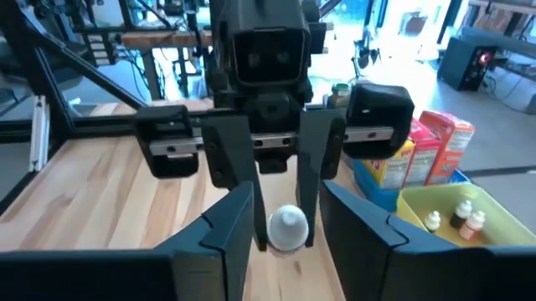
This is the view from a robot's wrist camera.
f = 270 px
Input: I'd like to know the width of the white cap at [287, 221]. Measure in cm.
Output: 1.8 cm
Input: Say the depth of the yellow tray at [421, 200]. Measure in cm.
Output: 39.5 cm
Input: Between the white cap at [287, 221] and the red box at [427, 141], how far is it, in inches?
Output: 13.8 in
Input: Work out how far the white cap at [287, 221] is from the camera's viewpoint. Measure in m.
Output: 0.114 m
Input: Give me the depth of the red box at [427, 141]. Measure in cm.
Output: 38.4 cm
